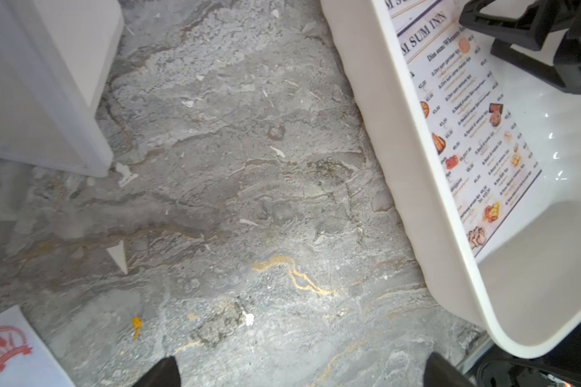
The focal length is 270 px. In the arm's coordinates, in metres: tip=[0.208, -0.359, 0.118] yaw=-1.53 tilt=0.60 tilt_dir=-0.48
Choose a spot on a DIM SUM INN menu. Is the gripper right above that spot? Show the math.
DIM SUM INN menu: at (490, 164)
Spot straight below the gripper: (253, 296)
Error right in the picture ≈ 0.233 m
Error up in the picture ≈ 0.106 m
Picture right, in the arm's axes = (cos(yaw), sin(yaw)) = (cos(-1.53), sin(-1.53)) = (0.041, -0.999)
Picture up, in the arm's axes = (-sin(yaw), cos(yaw)) = (0.999, 0.041)
Move = error right · picture right + error up · picture up = 0.233 · (0.041, -0.999) + 0.106 · (0.999, 0.041) = (0.115, -0.228) m
Target = tip + move = (0.208, -0.359) + (0.115, -0.228) = (0.323, -0.587) m
Distance to move = √(0.115² + (-0.228)²) = 0.255 m
Lined up (within 0.02 m)? 0.255 ≥ 0.02, so no
